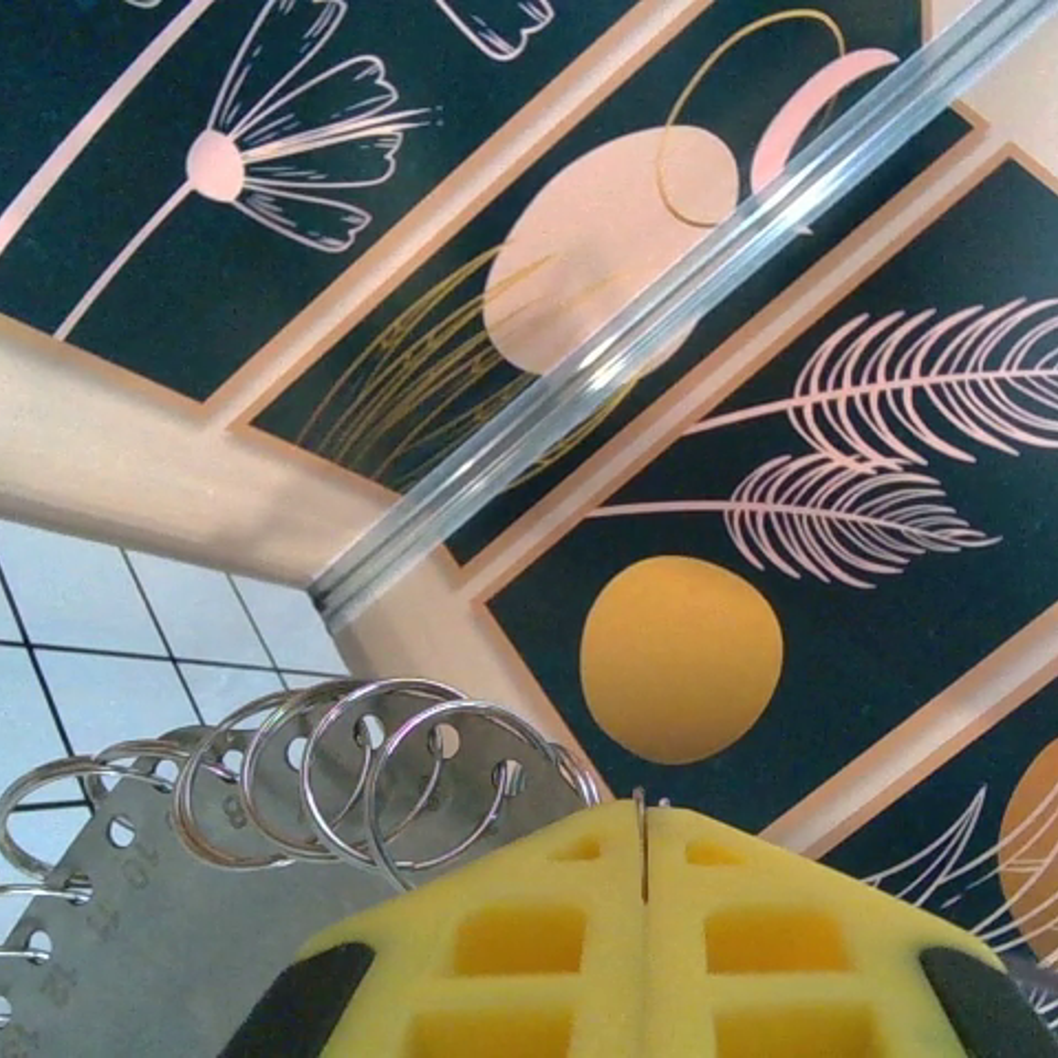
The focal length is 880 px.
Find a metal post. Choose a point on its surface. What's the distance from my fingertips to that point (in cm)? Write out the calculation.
Where the fingertips would meet: at (639, 851), depth ≈ 9.4 cm
Metal post: at (653, 309), depth ≈ 79.3 cm
Forward = object depth - fingertip depth = 79.3 - 9.4 = 69.9 cm
Right of the fingertips ≈ 2.3 cm
Down from the fingertips ≈ -23.8 cm
Total distance = √(forward² + right² + down²) = √(69.9² + 2.3² + (-23.8)²) = 73.9 cm
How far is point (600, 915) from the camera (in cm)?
6.9
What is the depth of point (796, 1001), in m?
0.059
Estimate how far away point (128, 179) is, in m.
0.444
